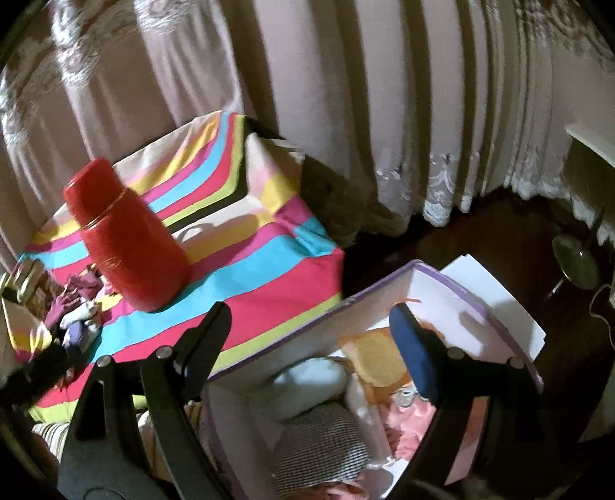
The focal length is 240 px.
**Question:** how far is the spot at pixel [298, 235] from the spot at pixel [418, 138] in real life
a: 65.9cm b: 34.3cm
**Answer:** a

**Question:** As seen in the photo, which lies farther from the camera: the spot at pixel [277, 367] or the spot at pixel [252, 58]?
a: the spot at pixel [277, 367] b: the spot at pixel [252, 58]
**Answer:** b

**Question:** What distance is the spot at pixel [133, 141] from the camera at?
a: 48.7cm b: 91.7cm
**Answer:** a

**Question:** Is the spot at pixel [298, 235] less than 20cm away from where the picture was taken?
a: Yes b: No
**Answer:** b

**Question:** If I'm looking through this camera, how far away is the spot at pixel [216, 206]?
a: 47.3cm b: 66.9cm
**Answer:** a

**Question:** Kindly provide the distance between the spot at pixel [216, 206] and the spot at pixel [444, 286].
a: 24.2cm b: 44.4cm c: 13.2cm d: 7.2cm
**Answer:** b

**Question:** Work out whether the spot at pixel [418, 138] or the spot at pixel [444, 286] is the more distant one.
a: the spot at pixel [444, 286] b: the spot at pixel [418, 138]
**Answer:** b

